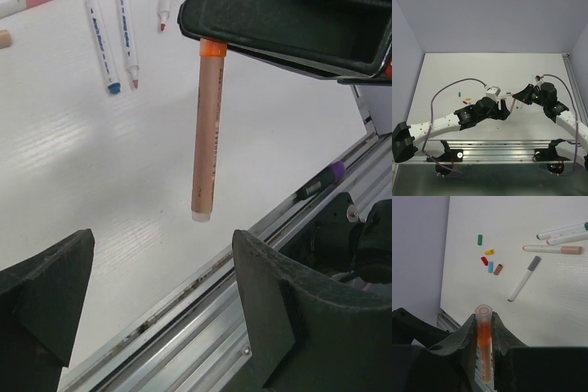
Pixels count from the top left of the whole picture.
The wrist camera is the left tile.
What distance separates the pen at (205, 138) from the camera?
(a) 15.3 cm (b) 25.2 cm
(a)

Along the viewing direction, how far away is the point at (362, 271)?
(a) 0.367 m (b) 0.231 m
(a)

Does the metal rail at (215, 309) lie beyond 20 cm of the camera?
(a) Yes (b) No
(a)

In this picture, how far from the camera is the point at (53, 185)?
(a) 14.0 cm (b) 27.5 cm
(b)

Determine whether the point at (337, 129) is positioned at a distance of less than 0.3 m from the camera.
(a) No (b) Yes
(a)

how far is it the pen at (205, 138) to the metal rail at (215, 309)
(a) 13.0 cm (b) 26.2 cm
(b)

